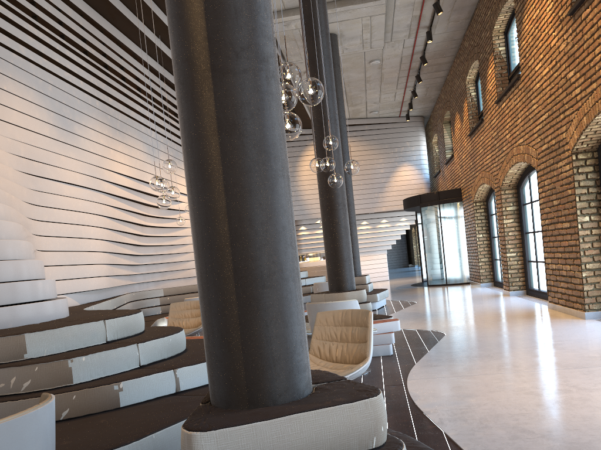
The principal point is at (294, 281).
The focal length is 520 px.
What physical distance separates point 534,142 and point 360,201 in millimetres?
11301

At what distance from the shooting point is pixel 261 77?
5.68ft

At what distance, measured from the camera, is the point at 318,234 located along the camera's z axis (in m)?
19.9

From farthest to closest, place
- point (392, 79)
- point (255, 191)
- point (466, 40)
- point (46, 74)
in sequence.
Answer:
point (392, 79) → point (466, 40) → point (46, 74) → point (255, 191)

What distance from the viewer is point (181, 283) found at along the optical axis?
11.2 m

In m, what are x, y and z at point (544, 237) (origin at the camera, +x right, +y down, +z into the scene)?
(3.96, -0.69, 8.18)

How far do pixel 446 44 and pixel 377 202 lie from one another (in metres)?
7.31

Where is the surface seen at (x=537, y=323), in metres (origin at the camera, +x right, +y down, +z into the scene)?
(3.30, 0.57, 7.01)

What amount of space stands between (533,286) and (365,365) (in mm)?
7850

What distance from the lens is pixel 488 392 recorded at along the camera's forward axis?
13.3 ft

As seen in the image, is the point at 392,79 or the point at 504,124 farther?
the point at 392,79

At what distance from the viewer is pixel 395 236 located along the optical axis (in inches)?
829

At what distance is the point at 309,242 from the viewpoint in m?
19.9

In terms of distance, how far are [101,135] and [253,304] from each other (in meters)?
7.07

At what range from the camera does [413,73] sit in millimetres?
14706

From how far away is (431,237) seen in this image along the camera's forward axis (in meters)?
15.3

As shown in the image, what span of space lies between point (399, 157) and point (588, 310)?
13.5 m

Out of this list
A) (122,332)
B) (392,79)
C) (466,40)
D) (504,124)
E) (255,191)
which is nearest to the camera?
(255,191)

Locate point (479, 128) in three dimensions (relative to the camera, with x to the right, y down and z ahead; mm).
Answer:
(4237, -3498, 11868)

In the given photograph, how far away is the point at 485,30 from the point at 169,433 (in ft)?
35.2

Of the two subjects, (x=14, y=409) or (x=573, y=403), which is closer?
(x=14, y=409)

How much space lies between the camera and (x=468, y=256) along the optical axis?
14.8 m

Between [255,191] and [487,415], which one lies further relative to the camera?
[487,415]
